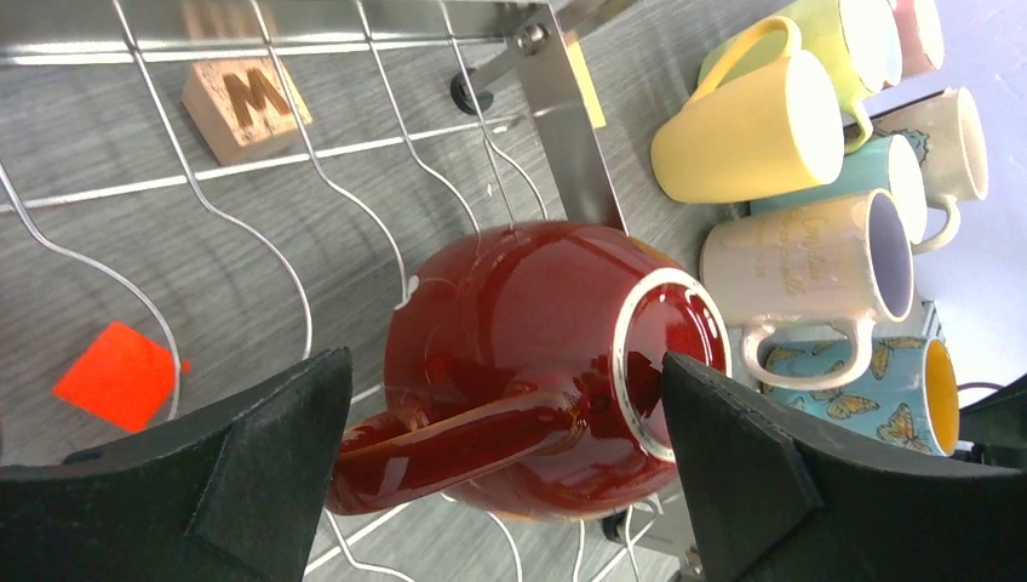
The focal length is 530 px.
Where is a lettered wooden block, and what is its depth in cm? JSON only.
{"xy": [246, 107], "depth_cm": 18.0}
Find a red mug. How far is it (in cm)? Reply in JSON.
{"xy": [533, 327], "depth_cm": 13.8}
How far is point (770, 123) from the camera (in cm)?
29.9
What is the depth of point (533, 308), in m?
0.141
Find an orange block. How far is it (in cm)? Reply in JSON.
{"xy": [115, 376], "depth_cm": 15.4}
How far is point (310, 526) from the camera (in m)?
0.119
